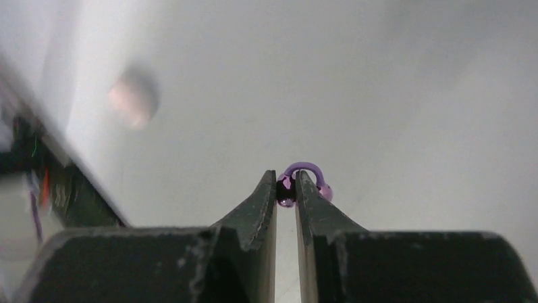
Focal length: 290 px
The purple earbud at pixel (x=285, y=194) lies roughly 26 millimeters from the fingertips.
